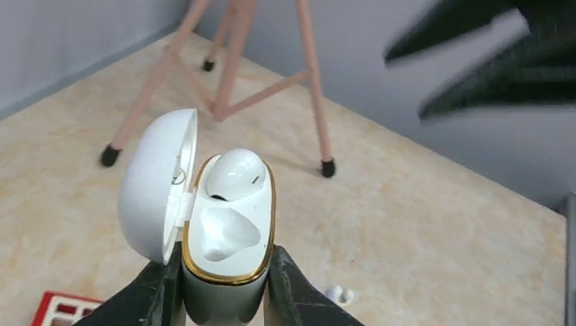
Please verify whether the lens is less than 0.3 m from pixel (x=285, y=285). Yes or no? Yes.
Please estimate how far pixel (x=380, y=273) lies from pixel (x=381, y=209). About 0.112 m apart.
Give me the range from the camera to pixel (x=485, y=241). About 0.675 m from the camera.
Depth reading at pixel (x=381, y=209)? Depth: 0.662 m.
